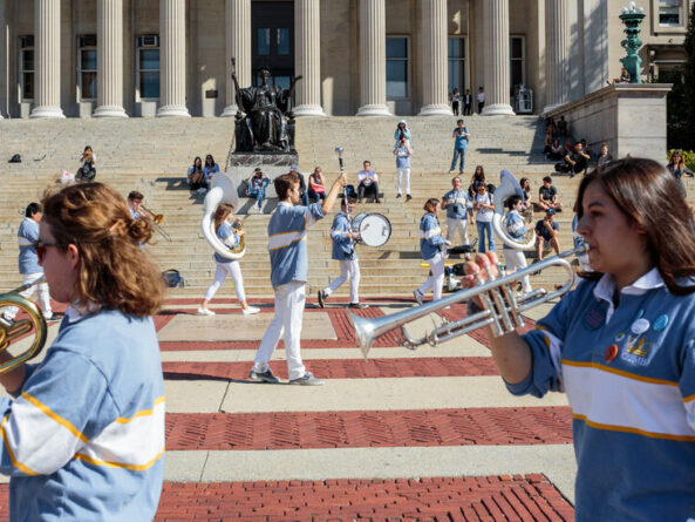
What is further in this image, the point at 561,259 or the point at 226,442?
the point at 226,442

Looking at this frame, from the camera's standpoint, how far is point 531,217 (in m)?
20.1

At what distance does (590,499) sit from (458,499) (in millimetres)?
2386

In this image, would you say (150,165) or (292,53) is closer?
(150,165)

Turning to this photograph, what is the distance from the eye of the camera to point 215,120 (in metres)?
35.8

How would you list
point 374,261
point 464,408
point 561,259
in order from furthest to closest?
point 374,261
point 464,408
point 561,259

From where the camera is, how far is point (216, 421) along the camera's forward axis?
6255 mm

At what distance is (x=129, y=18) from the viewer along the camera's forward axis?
41823 mm

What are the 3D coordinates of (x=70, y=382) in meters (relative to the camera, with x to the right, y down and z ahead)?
(-0.72, 0.32, 1.99)

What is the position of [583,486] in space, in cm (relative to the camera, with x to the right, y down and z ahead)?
(69, 66, 229)

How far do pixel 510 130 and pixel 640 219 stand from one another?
32923 mm

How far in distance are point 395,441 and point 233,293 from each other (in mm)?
11151

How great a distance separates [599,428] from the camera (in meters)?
2.26

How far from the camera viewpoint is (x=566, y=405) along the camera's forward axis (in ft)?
22.1

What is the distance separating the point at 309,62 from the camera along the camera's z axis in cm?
3646

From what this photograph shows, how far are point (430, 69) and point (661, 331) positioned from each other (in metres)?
36.7

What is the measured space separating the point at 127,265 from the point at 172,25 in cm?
3706

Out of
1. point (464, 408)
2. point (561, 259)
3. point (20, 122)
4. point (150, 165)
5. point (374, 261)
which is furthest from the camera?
point (20, 122)

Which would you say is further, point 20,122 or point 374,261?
point 20,122

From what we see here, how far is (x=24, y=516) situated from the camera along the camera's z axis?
6.94ft

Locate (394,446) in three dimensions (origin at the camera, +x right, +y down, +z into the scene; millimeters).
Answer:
(334, 1326, 5586)

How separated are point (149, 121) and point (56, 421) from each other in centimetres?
3494

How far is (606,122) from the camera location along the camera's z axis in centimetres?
2780
